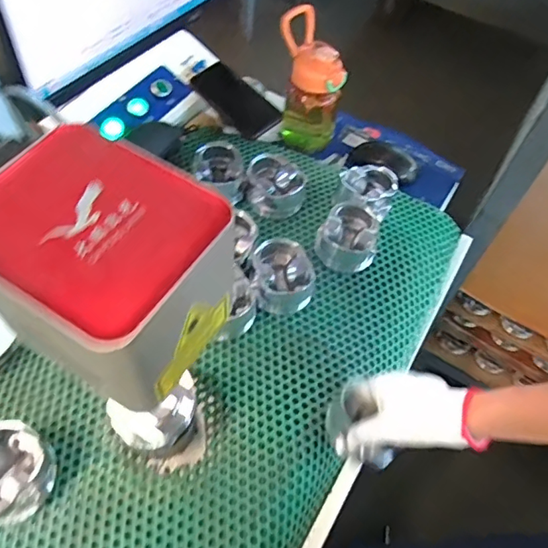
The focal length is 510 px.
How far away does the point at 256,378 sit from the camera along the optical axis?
60.8 cm

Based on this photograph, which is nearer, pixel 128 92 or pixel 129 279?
pixel 129 279

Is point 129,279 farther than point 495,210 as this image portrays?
No

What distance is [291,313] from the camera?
0.67m

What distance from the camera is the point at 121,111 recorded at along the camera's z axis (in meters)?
0.80

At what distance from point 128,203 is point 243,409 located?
37.9 cm

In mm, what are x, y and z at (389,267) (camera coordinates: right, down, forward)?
(163, -10, 719)

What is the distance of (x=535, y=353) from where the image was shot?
1.11 meters

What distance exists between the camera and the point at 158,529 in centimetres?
51.6

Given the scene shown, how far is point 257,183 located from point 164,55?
34.8cm

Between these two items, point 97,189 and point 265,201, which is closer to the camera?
point 97,189

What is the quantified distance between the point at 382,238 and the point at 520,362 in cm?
64.1

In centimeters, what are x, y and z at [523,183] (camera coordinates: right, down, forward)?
(40.9, -14.8, 83.9)

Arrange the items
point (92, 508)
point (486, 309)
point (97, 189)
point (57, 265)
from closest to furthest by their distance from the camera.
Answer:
point (57, 265) < point (97, 189) < point (92, 508) < point (486, 309)

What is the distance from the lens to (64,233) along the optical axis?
0.25 m

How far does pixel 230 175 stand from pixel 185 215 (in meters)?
0.48

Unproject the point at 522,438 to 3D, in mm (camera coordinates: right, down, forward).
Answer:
(210, 140, 438)

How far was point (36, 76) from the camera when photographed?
526 millimetres

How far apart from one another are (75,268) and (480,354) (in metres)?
1.18

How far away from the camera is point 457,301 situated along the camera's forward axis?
1133 millimetres

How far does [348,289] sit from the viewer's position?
69.4cm

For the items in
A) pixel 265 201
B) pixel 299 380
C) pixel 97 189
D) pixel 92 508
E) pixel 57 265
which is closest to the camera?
pixel 57 265

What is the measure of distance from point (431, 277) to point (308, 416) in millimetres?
284
